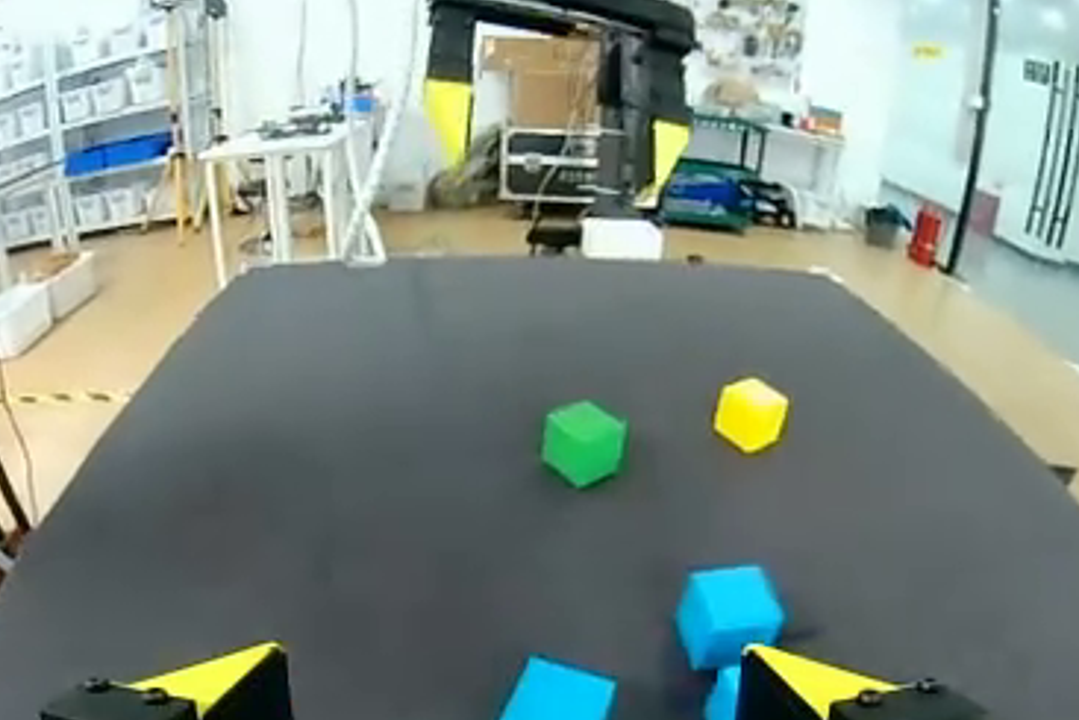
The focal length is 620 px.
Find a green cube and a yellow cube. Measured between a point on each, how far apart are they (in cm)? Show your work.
Green cube: at (586, 442), depth ~ 31.4 cm
Yellow cube: at (748, 415), depth ~ 35.5 cm
Offset in the image plane ~ 10.2 cm
Depth offset = 35.5 - 31.4 = 4.1 cm
Straight-line distance = sqrt(offset in the image plane**2 + depth offset**2) = sqrt(10.2**2 + 4.1**2) = 11.0 cm
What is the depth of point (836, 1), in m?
3.526
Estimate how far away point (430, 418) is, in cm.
37.2
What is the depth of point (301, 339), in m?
0.456
